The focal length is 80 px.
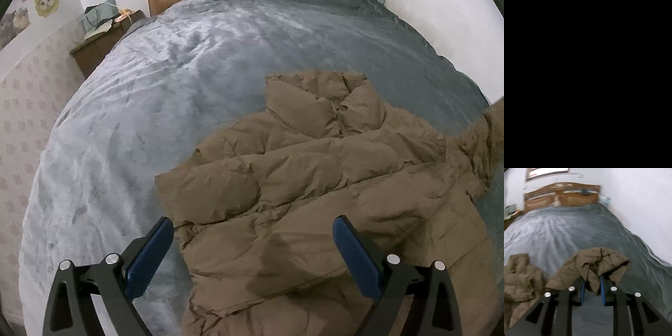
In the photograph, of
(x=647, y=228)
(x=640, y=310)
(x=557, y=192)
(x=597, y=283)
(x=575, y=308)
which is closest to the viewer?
(x=640, y=310)

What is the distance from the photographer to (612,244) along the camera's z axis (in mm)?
583

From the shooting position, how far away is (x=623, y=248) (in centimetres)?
56.0

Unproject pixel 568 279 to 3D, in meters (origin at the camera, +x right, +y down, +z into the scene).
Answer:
(-0.030, 0.041, 0.113)

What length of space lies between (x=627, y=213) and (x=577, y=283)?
96.5 cm

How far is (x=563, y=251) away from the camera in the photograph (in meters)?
0.511

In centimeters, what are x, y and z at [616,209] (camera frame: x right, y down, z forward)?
(40.0, -61.5, 97.0)

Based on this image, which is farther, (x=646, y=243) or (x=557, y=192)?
(x=557, y=192)

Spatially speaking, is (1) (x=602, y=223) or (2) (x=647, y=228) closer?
(2) (x=647, y=228)

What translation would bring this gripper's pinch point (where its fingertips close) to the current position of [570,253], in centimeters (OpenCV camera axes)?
(-12.0, -2.7, 37.0)

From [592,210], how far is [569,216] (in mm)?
416

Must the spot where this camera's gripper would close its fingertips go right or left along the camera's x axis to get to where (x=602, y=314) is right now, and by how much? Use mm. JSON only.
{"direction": "right", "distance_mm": 47}

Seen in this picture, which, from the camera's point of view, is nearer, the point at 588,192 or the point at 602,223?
the point at 602,223

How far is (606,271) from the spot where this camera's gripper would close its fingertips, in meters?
0.034

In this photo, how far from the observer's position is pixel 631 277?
0.384m

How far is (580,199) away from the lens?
132.2 cm

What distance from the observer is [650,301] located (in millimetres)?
263

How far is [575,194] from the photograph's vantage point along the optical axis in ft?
4.283

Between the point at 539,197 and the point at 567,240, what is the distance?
159.6 centimetres

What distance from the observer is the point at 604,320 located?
228 mm

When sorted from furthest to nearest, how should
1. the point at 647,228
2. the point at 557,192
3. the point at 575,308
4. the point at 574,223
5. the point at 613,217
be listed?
the point at 557,192 > the point at 613,217 > the point at 574,223 > the point at 647,228 > the point at 575,308

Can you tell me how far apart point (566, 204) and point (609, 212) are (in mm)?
895

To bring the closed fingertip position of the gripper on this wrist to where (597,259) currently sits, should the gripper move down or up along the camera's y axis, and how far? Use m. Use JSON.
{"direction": "up", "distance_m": 0.028}

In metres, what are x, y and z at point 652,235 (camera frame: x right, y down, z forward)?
(0.540, -0.140, 0.495)

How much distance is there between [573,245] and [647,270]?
0.546 m

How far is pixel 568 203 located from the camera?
1.369 m

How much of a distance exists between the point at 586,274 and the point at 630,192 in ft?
3.270
